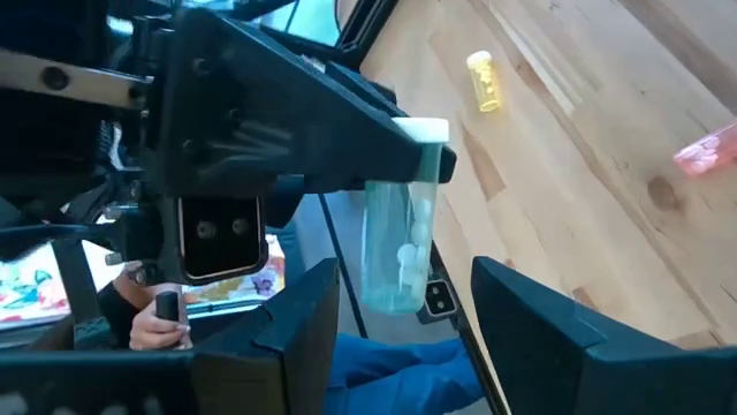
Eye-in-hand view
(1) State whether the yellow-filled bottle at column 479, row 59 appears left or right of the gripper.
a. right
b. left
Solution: a
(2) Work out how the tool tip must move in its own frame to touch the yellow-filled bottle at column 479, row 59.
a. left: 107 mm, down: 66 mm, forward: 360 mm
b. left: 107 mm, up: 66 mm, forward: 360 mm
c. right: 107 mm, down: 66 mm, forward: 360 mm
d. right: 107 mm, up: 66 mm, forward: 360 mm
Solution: d
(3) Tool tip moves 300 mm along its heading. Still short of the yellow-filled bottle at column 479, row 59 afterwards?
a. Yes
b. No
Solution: a
